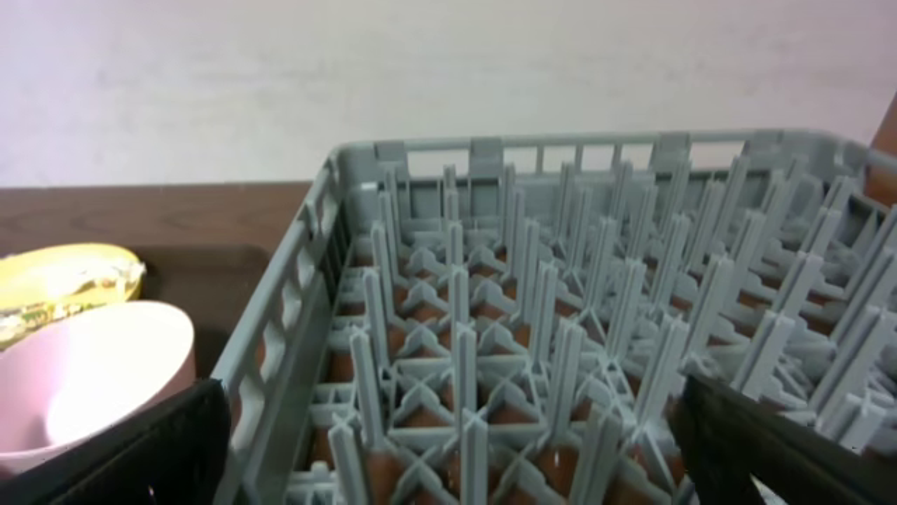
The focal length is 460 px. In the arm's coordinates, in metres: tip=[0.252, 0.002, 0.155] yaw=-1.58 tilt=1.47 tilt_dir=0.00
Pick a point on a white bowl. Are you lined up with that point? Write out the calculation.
White bowl: at (84, 378)
Where the gripper would land if lowered straight down: below the picture
Gap right in the picture ≈ -0.255 m
Gap up in the picture ≈ 0.155 m
Picture right, in the arm's axes = (cos(yaw), sin(yaw)) = (cos(-1.58), sin(-1.58)) = (-0.009, -1.000)
Picture up, in the arm's axes = (-sin(yaw), cos(yaw)) = (1.000, -0.009)
Move = gap right × picture right + gap up × picture up = -0.255 × (-0.009, -1.000) + 0.155 × (1.000, -0.009) = (0.157, 0.254) m
New position = tip + move = (0.252, 0.002) + (0.157, 0.254) = (0.409, 0.256) m
Distance to move = √(0.157² + 0.254²) = 0.299 m
Lined up (within 0.02 m)? 0.299 ≥ 0.02, so no
